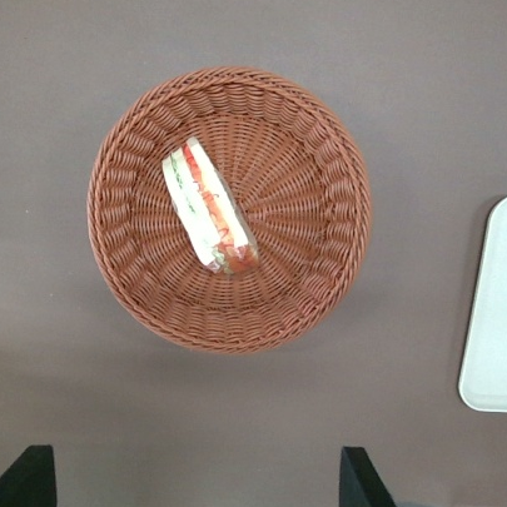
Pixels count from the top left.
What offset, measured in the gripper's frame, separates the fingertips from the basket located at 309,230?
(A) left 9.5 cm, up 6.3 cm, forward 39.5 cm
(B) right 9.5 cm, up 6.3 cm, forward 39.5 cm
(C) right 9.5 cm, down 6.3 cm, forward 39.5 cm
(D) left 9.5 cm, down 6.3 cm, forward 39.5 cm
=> B
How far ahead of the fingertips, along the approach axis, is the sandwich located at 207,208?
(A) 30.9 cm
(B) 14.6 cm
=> A
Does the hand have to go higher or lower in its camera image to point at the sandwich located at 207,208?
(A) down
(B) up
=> B
